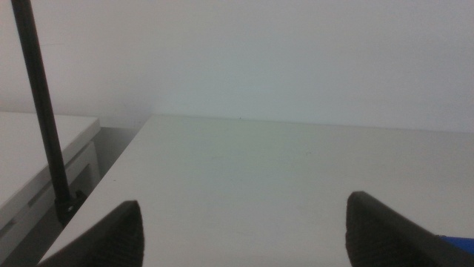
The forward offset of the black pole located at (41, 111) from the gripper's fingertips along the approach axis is 0.315m.
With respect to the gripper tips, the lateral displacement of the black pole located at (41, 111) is 0.255m left.
